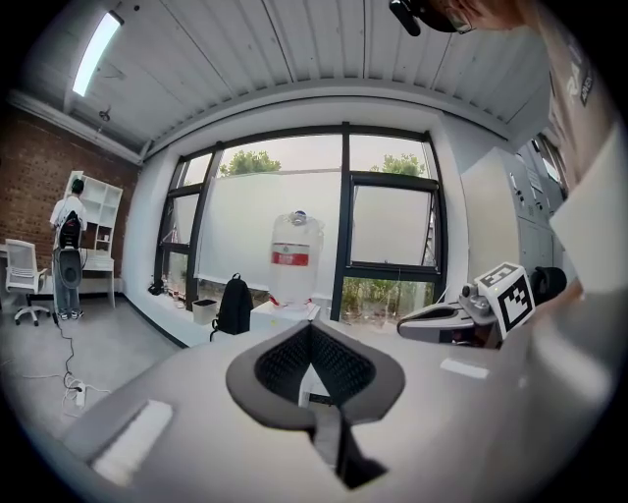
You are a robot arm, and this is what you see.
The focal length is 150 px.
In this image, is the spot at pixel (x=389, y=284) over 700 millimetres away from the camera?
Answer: Yes
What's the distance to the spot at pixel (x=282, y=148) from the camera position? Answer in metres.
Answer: 1.517
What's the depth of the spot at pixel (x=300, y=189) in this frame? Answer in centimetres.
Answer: 140.6
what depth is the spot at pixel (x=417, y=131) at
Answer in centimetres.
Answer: 118.8
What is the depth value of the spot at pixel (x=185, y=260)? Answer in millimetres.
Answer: 1629
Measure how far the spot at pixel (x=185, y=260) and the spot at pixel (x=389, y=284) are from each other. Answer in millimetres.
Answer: 2428
